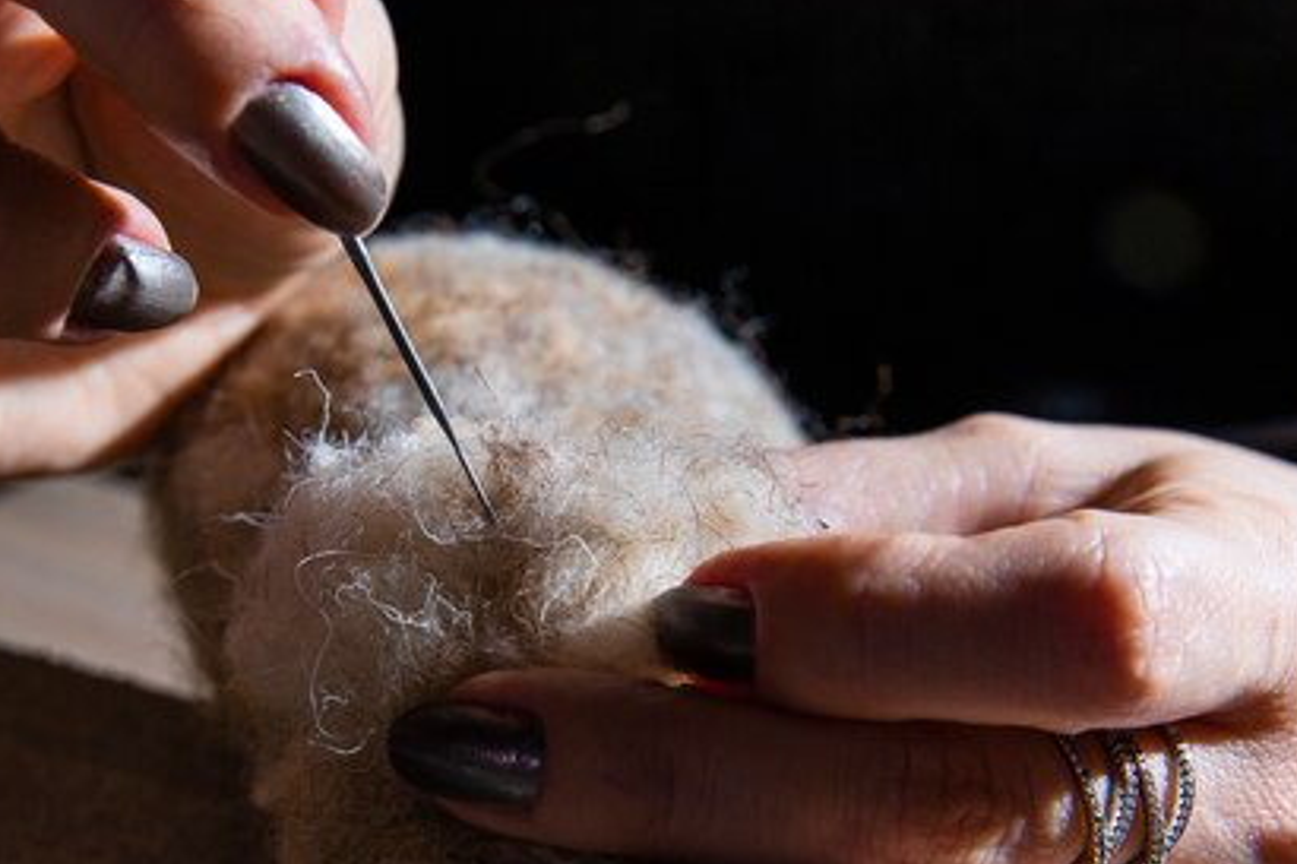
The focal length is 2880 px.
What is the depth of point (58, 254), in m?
0.304
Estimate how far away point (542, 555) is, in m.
0.295
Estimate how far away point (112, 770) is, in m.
0.402
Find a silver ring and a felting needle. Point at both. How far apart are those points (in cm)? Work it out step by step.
Silver ring: pixel (1127, 808), depth ≈ 29.5 cm
Felting needle: pixel (412, 362), depth ≈ 30.0 cm
Difference across the image ≈ 8.7 cm
Depth difference = 30.0 − 29.5 = 0.5 cm
Straight-line distance = √(difference across the image² + depth difference²) = √(8.7² + 0.5²) = 8.7 cm
